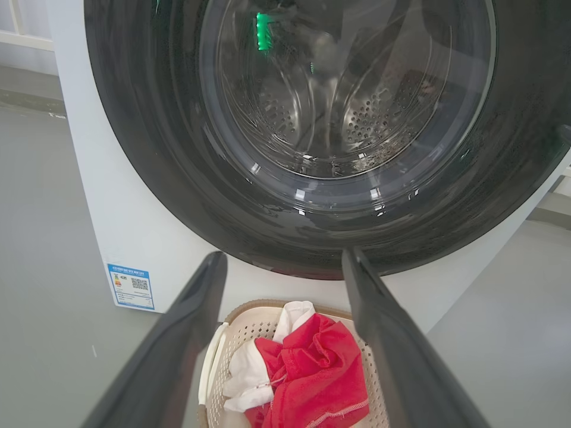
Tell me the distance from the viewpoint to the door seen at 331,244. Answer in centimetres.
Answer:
About 39.5 cm from the camera.
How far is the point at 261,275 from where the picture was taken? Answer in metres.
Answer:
It's roughly 0.486 m from the lens.
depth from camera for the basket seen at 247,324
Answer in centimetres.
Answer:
It's roughly 48.6 cm from the lens.
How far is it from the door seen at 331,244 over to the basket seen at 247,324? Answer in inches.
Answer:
About 8.5 in, straight-line.
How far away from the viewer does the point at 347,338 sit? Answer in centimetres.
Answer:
Depth: 42.9 cm.
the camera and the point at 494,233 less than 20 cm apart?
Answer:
no
